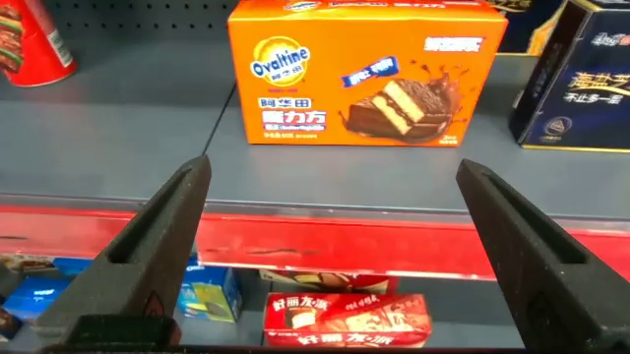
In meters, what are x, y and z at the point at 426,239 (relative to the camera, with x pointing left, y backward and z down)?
(-0.077, -0.221, 0.044)

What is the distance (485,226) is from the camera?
0.345 feet

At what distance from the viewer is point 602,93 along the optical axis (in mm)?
237

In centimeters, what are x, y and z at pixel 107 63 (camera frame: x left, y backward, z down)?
(24.9, -39.6, -13.6)

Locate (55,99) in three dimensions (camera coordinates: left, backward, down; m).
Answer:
(0.269, -0.341, -0.079)

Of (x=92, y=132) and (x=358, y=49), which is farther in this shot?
(x=92, y=132)

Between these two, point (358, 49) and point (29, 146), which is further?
point (29, 146)

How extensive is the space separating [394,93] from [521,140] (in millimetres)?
119

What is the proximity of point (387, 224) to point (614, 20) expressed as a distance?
0.632 feet

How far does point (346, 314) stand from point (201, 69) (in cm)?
38.1

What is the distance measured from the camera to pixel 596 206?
226 mm

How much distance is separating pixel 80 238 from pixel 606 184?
15.32 inches

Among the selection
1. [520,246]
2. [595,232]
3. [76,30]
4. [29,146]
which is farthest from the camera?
[76,30]

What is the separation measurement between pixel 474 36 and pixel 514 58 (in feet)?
0.746

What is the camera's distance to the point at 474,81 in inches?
9.36

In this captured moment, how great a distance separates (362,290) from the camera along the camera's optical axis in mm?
549

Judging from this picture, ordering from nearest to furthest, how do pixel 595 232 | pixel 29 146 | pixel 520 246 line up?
pixel 520 246 → pixel 595 232 → pixel 29 146

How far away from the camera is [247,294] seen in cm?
58.3

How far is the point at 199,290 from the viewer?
1.639 feet

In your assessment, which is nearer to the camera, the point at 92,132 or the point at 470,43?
the point at 470,43

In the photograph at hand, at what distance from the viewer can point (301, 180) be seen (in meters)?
0.249

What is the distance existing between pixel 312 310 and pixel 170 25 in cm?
44.5

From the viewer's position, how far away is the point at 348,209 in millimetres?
226
